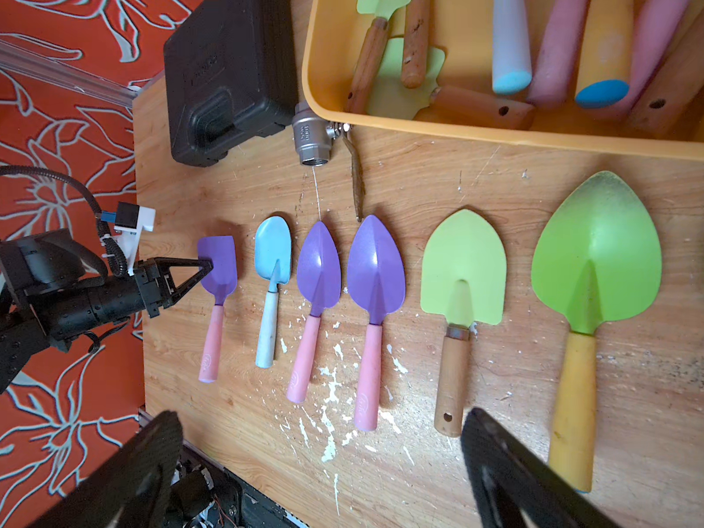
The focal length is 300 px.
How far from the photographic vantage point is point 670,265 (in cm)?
22.7

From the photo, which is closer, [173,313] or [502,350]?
[502,350]

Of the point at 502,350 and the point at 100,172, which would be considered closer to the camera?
the point at 502,350

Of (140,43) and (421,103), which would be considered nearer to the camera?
(421,103)

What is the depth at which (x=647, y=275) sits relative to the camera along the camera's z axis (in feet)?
0.75

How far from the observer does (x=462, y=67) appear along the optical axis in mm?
279

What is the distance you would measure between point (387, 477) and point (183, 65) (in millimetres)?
591

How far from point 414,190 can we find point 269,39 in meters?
0.25

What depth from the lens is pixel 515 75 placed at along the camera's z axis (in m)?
0.23

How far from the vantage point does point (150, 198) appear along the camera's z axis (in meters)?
0.62

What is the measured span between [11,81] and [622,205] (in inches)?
37.47

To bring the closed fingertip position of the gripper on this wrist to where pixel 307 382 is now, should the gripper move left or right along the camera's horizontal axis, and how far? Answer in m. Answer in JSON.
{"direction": "left", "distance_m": 0.049}

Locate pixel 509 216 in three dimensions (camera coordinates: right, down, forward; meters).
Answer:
(0.135, -0.039, 0.273)

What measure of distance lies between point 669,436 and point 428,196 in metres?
0.24

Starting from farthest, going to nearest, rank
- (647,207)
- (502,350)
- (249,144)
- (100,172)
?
1. (100,172)
2. (249,144)
3. (502,350)
4. (647,207)

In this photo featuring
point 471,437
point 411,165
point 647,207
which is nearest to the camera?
point 471,437

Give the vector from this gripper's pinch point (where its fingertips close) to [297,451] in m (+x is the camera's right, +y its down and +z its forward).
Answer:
(-0.070, 0.200, 0.324)

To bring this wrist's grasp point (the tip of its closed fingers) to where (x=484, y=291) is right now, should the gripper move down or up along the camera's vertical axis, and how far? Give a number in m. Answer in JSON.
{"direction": "up", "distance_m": 0.025}

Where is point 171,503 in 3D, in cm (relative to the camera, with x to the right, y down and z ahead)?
(-30.1, 37.1, 46.8)

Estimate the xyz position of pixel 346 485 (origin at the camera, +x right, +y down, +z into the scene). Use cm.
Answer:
(-0.9, 25.9, 37.8)

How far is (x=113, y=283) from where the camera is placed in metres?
0.36

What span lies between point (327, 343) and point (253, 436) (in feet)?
0.74

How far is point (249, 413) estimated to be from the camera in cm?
47.3

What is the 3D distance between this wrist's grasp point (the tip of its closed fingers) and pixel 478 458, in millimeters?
48

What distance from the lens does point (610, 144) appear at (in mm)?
181

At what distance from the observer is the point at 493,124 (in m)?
0.24

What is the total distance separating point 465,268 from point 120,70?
2.605ft
